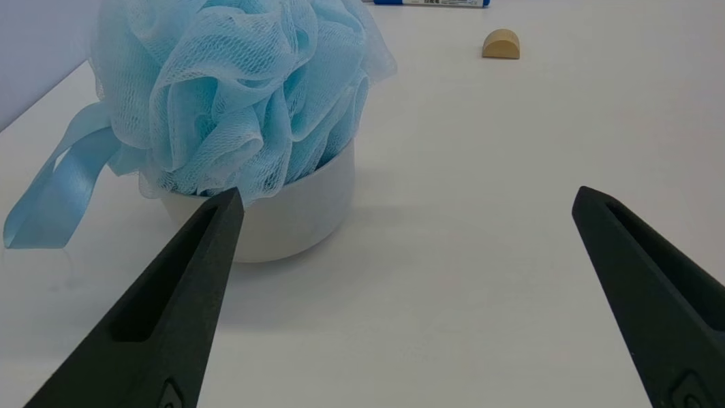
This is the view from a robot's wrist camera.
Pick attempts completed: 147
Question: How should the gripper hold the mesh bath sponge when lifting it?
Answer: Gently, by its bunched mesh

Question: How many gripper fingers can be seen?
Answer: Two

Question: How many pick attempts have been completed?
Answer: 147 pick attempts

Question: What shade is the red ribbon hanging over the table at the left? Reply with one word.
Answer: Blue

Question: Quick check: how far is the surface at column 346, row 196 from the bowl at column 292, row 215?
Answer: 45 mm

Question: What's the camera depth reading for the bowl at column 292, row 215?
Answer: 228 mm

